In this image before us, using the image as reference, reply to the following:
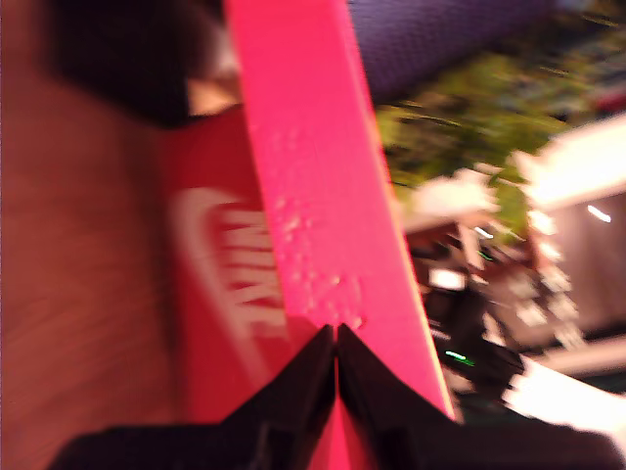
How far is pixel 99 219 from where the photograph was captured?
1.095 feet

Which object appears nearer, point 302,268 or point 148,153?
point 302,268

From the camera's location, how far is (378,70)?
54.2 centimetres

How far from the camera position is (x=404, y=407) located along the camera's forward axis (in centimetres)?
8.4

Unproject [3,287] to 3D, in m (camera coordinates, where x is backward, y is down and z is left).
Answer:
(-0.260, 0.025, 0.187)

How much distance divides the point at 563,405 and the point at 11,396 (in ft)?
1.875

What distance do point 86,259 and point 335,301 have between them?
0.809 ft

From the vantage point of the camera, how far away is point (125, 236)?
1.153ft

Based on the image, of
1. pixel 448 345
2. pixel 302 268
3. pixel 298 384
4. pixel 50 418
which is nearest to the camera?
pixel 298 384

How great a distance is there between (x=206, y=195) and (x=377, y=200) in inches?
9.43

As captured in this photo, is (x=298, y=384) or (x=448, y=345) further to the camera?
(x=448, y=345)

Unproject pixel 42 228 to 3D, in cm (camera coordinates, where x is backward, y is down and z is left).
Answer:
(-29.1, -1.0, 18.4)

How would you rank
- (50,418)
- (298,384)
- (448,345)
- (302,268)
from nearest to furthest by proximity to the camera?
(298,384), (302,268), (50,418), (448,345)

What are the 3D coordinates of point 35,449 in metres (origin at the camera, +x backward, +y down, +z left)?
(-0.247, 0.115, 0.161)

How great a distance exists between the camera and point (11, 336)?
0.255 metres

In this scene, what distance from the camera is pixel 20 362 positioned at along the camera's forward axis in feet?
0.835

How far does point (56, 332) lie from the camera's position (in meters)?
0.280

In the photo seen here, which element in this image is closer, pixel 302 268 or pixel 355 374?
pixel 355 374

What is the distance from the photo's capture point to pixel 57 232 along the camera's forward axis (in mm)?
301

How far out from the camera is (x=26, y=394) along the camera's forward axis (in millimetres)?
252

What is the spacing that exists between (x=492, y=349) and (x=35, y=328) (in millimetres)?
483

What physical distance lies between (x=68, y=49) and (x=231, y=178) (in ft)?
0.531

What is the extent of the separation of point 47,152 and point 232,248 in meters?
0.142
